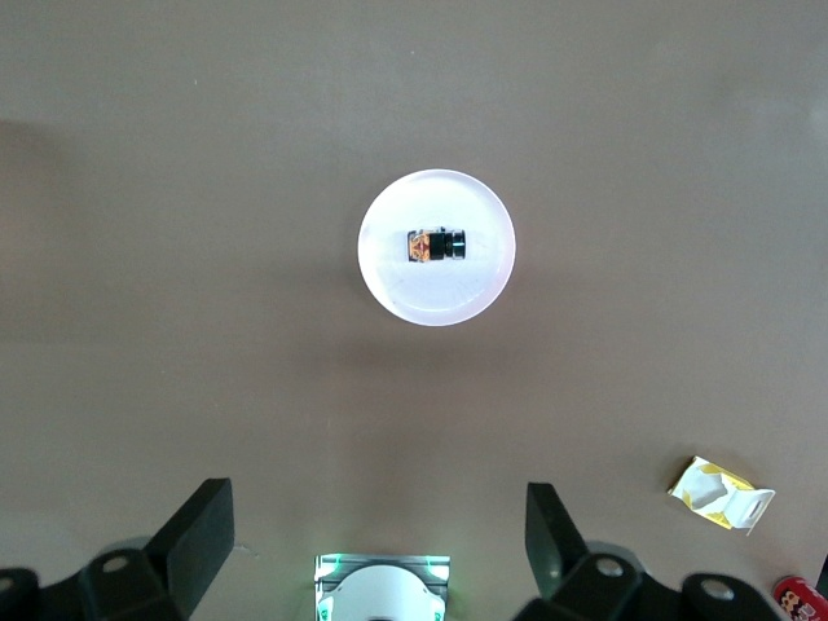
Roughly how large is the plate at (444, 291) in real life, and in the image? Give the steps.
Physical span ≈ 18.4 cm
Opposite edges: (436, 170), (436, 325)
Apparent span = 325 - 170 = 155 px
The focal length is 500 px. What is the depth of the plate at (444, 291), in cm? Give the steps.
Distance = focal length × physical span / apparent span = 500 × 18.4 / 155 = 59.4 cm
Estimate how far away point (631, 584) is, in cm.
10.0
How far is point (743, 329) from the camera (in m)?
0.647
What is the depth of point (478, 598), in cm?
75.0
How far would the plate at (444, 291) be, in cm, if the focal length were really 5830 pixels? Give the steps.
Distance = focal length × physical span / apparent span = 5830 × 18.4 / 155 = 692.1 cm
